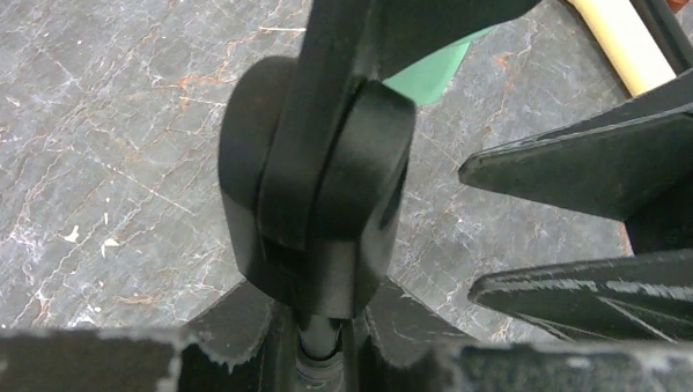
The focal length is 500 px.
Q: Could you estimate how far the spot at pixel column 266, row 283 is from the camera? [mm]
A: ~78 mm
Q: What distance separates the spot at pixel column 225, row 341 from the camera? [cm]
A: ~7.1 cm
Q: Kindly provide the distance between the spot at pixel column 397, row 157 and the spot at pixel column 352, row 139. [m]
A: ~0.006 m
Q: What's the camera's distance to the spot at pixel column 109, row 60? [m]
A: ~0.366 m
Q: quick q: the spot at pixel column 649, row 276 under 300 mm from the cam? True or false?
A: True
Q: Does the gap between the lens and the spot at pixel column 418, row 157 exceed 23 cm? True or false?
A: True
